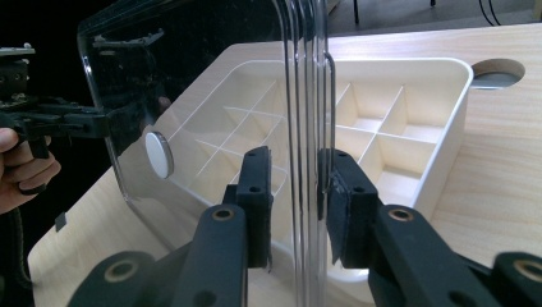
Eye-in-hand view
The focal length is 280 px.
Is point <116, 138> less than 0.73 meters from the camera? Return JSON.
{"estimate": true}

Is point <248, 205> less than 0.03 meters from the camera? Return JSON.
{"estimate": false}

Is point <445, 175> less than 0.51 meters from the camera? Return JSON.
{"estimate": true}

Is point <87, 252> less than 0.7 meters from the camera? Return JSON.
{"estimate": true}

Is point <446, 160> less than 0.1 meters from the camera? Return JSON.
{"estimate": false}

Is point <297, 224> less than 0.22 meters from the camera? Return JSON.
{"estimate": true}

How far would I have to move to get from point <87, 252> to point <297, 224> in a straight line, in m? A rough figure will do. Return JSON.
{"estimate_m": 0.45}

